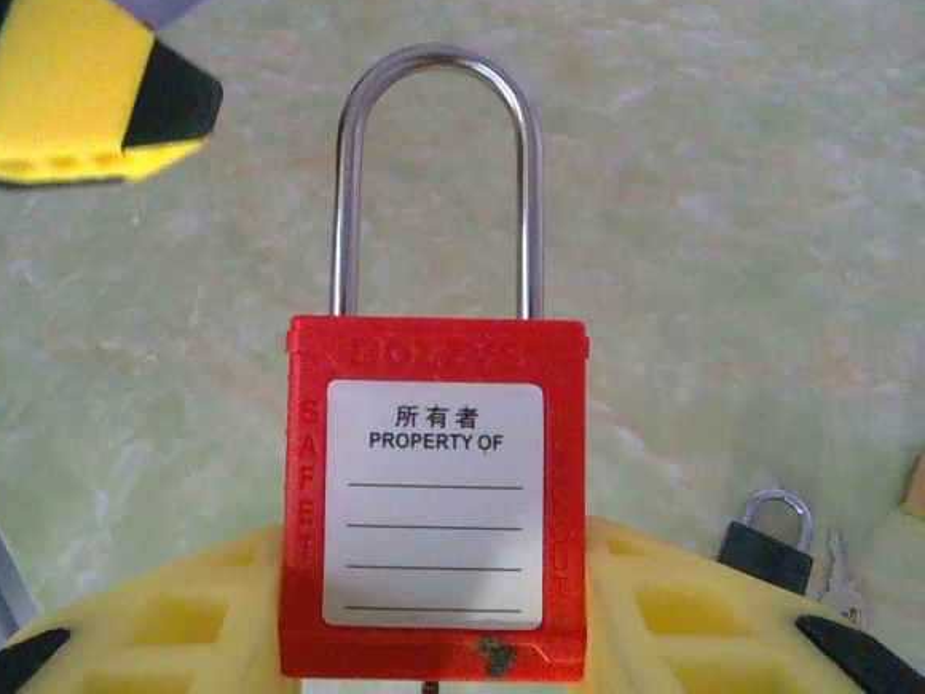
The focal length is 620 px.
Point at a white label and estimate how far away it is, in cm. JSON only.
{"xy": [434, 463], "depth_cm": 7.6}
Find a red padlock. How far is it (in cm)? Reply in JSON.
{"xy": [434, 519], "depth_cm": 7.5}
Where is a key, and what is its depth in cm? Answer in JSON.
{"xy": [841, 594], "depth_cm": 24.4}
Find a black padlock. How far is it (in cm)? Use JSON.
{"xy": [756, 554], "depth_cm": 24.8}
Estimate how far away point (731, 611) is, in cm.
6.7
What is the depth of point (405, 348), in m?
0.078
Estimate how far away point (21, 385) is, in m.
0.377
